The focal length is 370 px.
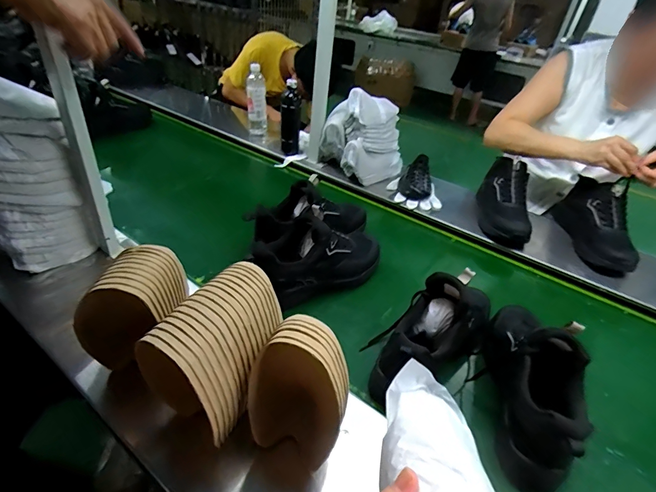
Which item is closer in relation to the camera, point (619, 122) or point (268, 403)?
point (268, 403)

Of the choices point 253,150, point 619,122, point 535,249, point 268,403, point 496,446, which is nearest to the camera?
point 268,403

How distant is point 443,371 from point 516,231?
420mm

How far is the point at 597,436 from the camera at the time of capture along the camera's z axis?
21.62 inches

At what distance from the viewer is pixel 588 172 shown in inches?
38.85

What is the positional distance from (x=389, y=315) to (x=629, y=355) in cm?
44.8

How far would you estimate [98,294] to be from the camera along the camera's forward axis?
0.42m

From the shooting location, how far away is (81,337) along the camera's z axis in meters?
0.47

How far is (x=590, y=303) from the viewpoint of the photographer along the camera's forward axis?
2.562ft

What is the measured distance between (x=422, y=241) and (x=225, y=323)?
60.7 cm

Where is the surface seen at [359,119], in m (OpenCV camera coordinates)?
(0.081, -0.326, 0.957)

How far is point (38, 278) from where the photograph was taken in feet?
2.15

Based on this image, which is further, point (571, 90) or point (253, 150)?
point (253, 150)

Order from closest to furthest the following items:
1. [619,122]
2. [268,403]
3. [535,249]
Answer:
[268,403] < [619,122] < [535,249]

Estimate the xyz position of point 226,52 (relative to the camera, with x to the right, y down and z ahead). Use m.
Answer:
(-0.638, -1.214, 2.334)

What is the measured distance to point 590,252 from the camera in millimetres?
863

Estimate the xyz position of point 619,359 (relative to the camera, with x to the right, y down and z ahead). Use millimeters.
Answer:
(536, 208, 682)

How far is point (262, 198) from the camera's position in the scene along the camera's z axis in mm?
1211

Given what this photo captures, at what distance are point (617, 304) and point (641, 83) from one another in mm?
507

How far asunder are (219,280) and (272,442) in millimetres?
211

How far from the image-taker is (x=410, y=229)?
0.93 meters

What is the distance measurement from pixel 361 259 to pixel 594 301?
50.8cm

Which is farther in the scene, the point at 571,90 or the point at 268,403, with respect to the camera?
the point at 571,90
